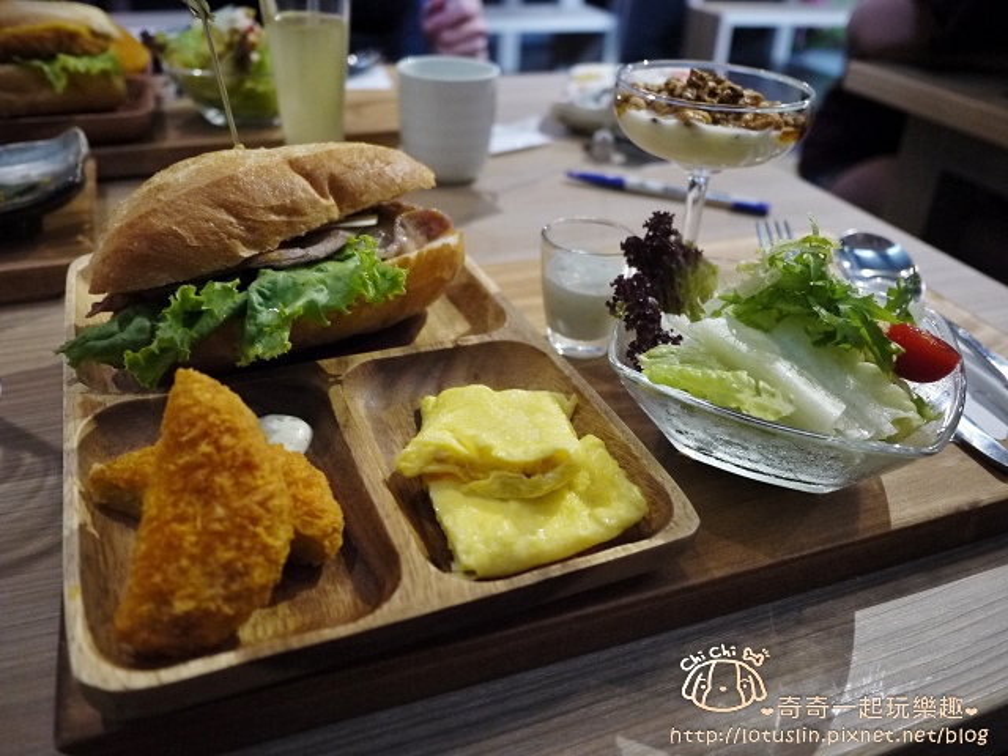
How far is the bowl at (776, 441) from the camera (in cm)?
31.8
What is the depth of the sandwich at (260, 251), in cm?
34.9
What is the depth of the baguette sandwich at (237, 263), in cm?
34.9
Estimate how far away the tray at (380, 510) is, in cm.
32.3
